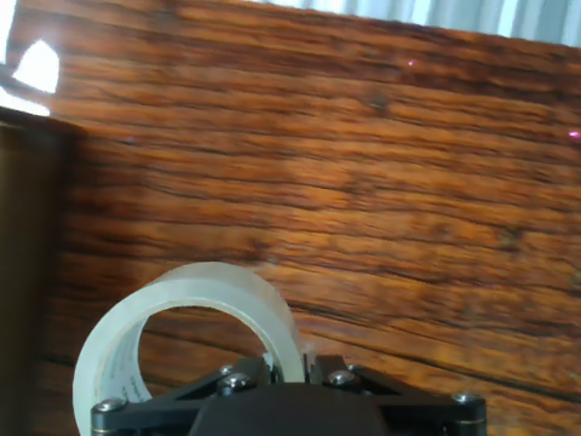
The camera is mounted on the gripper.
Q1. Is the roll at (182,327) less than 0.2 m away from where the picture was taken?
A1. No.

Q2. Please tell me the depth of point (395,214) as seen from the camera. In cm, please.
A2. 51.1 cm.

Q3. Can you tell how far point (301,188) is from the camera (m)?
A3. 0.510 m.

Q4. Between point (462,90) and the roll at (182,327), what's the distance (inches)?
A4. 13.5 in.

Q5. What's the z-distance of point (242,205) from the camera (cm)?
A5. 51.1 cm.

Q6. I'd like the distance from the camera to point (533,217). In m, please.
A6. 0.510 m.

